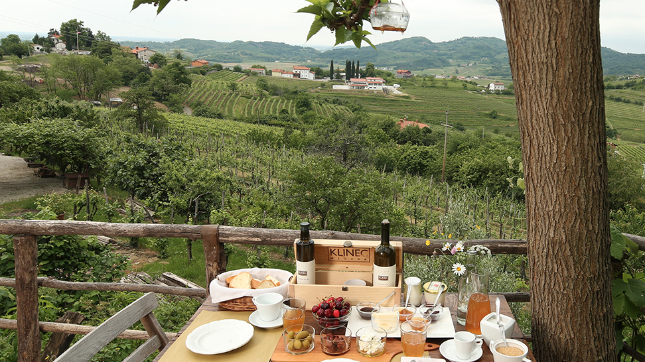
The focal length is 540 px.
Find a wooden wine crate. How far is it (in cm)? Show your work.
Location: (348, 269)
Endpoints: (290, 281), (401, 267)
Apparent span = √((401 − 290)² + (281 − 267)²) = 112 px
Physical span ≈ 39.3 cm
Distance from the camera = focal length × physical span / apparent span = 540 × 39.3 / 112 = 189.5 cm
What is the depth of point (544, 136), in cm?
161.1
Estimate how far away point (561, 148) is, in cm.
159.2
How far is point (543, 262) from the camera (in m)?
1.651
